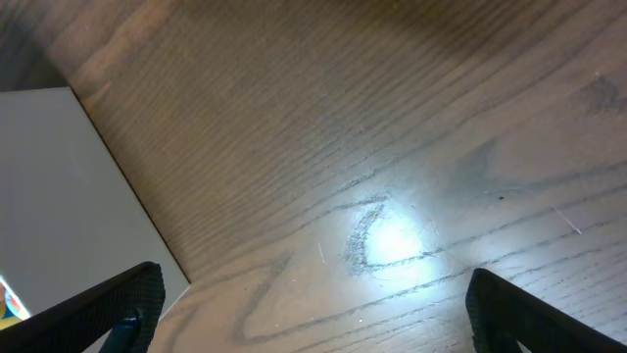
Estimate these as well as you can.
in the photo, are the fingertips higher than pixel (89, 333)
yes
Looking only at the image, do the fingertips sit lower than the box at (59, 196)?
yes
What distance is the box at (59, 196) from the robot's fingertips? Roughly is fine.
20 centimeters
